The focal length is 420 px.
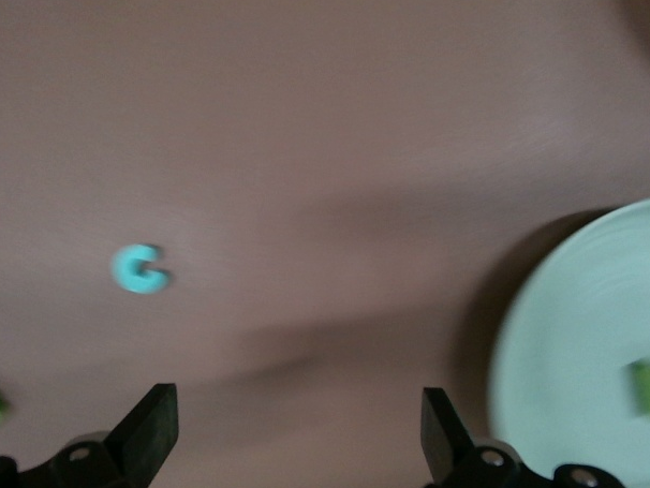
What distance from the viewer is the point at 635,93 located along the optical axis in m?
0.236

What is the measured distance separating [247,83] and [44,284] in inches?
6.11

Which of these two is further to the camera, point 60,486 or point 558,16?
point 558,16

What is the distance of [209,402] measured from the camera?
0.229 m

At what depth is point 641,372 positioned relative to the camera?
0.765ft

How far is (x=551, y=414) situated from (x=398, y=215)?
0.144 metres

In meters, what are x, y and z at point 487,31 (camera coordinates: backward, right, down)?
(-0.232, 0.091, -0.118)

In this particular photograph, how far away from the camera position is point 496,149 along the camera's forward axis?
0.233 m

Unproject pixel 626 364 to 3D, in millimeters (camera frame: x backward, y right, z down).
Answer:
(-236, 174, 69)

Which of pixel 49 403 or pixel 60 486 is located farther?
pixel 49 403

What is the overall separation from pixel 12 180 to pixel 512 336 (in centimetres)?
28.5

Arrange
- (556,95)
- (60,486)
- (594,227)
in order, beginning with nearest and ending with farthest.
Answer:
1. (60,486)
2. (594,227)
3. (556,95)

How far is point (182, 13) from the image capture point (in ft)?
0.734

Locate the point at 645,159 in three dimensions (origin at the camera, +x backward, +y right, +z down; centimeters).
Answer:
(-23.7, 18.4, -4.9)

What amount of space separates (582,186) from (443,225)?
0.084 metres

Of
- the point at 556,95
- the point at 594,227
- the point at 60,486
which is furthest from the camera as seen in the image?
the point at 556,95

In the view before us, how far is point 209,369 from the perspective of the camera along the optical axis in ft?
0.751

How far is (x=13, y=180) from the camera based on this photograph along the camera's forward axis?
0.727ft

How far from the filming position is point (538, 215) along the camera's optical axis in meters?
0.235

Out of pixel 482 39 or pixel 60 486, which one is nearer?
pixel 60 486

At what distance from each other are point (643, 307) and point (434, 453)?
18.3 centimetres

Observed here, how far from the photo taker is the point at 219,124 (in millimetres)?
226

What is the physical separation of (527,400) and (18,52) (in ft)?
1.102
